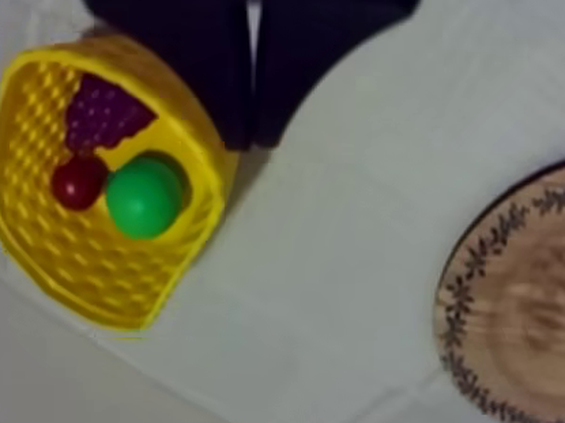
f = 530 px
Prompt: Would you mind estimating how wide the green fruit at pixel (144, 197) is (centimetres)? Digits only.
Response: 6.3

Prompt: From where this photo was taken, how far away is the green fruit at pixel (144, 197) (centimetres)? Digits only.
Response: 41.3

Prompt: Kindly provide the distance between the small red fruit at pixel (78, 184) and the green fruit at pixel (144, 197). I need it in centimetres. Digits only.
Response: 7.2

